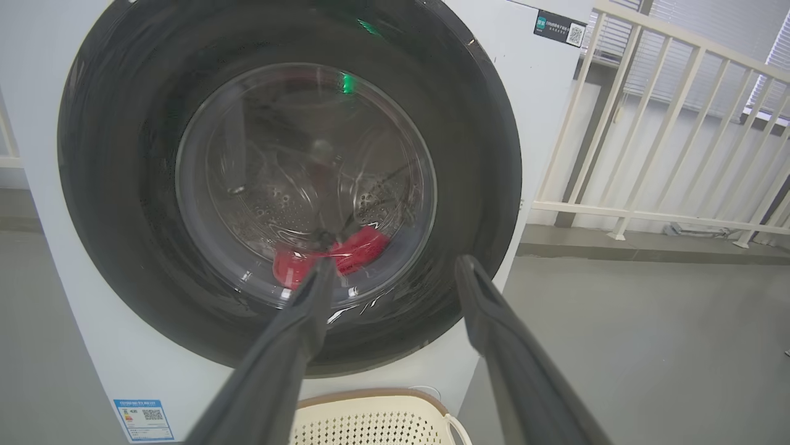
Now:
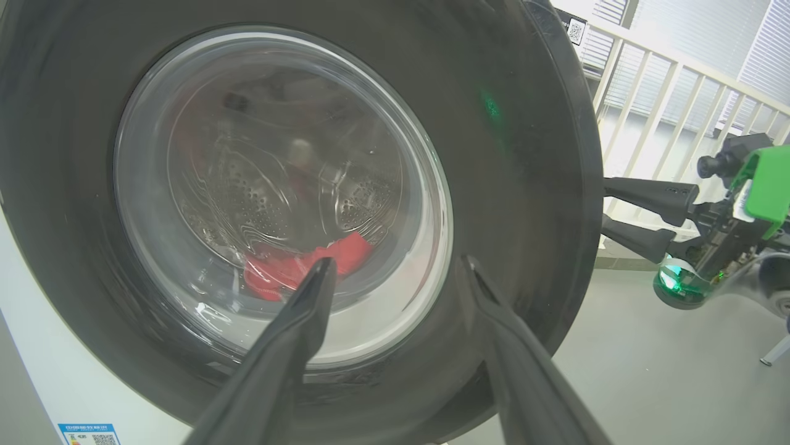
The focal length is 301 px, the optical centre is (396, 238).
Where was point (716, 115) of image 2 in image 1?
[743, 99]
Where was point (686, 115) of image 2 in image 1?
[709, 101]
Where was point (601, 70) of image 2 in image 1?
[619, 58]
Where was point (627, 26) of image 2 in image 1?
[646, 11]
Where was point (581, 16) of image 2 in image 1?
[582, 19]
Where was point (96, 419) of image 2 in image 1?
[147, 395]
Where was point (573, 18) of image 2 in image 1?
[573, 22]
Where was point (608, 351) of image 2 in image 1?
[623, 342]
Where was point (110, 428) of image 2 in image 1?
[158, 403]
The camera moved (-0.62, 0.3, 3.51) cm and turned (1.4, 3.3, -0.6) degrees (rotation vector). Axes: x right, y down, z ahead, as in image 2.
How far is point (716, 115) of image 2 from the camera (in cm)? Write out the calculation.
Match in image 1: (743, 99)
Lens distortion: too large to triangulate
Depth by eye ≈ 147.8 cm
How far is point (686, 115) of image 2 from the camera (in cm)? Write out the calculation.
Match in image 1: (709, 101)
Lens distortion: too large to triangulate
Depth by eye ≈ 143.2 cm
